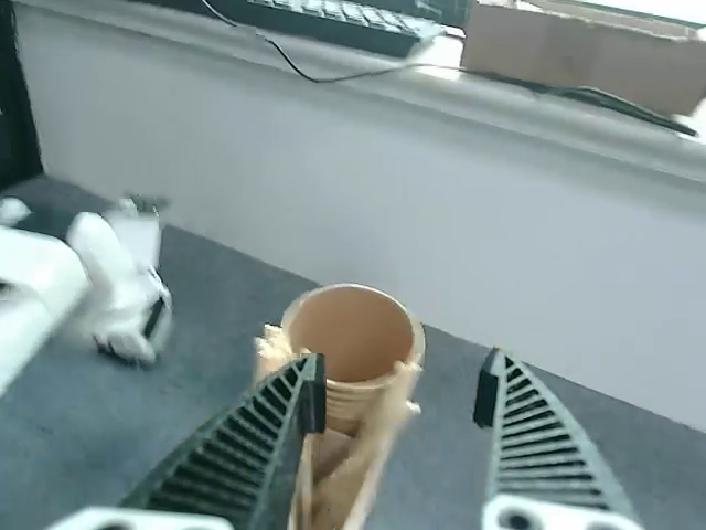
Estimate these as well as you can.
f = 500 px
> Kindly provide the distance between the white wall at [496, 221] and the surface at [439, 80]. (Unit: m) Leave out the unit.
0.141
> the surface at [147, 50] further from lens than the surface at [439, 80]
(Y/N)
Y
> need distance the surface at [222, 128] to the surface at [441, 187]
(Unit: m) Leave out the unit.
0.258
> Checking: how far is the surface at [441, 187] from my camera right now, in m? Leave out the unit.
0.482
> How far from the camera would you say the white wall at [496, 221] is, in m? Leave out the unit.
0.476
> How far does the surface at [606, 209] lie from the point of view of this shot, in m? Leave out the unit.
0.429
